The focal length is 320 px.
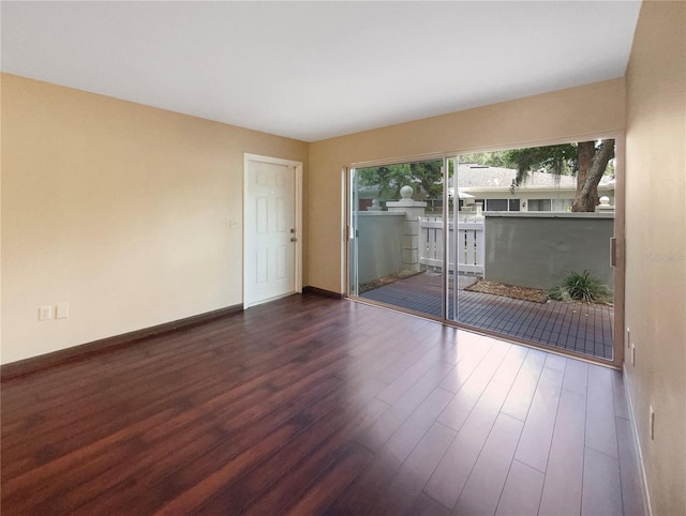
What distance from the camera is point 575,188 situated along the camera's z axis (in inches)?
171

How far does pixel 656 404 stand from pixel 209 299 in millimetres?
4014

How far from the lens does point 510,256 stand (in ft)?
16.6

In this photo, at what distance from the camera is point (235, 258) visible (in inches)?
166

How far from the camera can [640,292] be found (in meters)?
1.83

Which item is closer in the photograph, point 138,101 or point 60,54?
point 60,54

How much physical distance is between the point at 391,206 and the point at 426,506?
12.2 ft

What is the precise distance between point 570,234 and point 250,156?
15.1 ft

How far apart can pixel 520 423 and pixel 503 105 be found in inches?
114

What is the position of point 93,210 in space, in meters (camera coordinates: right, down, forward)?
(-2.36, -0.45, 3.00)

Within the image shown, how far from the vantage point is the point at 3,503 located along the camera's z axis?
139 cm

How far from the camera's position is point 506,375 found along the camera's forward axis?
2.55 m

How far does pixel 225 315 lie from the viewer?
412 cm

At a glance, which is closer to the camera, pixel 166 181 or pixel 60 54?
pixel 60 54

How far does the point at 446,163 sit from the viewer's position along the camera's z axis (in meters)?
3.66

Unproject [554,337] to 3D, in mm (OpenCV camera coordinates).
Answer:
(2239, 844, 3352)

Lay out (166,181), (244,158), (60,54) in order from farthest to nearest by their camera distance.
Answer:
(244,158), (166,181), (60,54)

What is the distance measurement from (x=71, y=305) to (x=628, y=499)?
413cm

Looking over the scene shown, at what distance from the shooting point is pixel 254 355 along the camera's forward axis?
116 inches

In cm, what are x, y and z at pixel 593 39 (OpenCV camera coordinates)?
(166, -145, 210)

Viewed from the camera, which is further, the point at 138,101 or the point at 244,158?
the point at 244,158

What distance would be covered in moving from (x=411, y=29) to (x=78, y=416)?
10.7 ft

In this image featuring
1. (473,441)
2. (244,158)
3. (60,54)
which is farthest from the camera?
(244,158)
